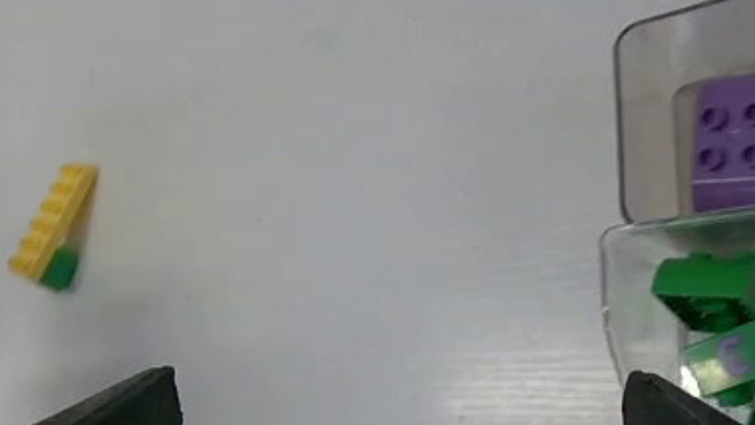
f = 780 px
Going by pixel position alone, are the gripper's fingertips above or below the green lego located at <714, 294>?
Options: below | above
below

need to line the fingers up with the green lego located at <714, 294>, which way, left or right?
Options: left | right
right

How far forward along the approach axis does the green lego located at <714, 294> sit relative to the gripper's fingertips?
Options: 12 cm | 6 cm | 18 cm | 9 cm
9 cm

